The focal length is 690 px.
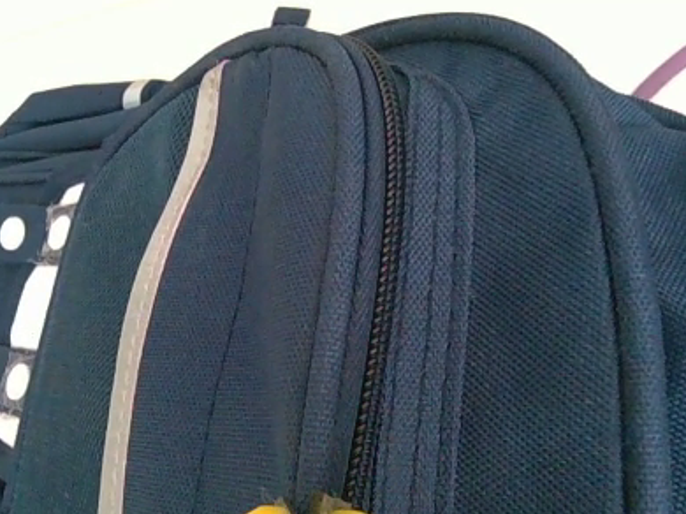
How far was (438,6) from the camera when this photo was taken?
0.490 metres

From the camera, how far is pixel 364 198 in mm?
124

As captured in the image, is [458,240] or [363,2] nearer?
[458,240]

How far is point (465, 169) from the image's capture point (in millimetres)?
128

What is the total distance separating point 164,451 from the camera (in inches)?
5.42

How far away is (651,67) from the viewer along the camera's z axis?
1.502ft

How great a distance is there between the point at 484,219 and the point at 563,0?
0.413m

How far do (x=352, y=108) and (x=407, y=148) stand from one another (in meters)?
0.012

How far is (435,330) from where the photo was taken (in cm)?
11.6

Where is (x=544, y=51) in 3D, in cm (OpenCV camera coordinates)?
(3.8, -3.9, 13.5)

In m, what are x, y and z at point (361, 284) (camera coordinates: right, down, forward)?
(0.003, 0.005, 0.118)

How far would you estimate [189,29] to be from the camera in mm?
494

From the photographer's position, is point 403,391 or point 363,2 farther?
point 363,2

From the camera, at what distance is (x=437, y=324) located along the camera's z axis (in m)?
0.117

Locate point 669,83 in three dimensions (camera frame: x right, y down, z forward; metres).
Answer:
(0.205, -0.109, 0.452)

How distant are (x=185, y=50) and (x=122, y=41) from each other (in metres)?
0.050

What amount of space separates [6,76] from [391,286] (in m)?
0.466

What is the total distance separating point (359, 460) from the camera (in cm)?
10.8

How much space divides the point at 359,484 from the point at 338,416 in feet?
0.036

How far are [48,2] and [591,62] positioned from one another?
0.378 meters
